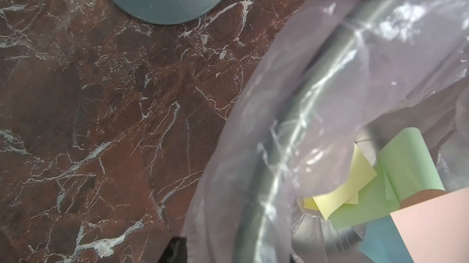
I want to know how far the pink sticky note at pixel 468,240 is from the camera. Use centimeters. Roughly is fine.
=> 18
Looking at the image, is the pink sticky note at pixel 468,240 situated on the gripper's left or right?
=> right
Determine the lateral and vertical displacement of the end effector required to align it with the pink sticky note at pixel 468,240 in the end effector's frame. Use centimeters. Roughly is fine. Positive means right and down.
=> (17, 7)
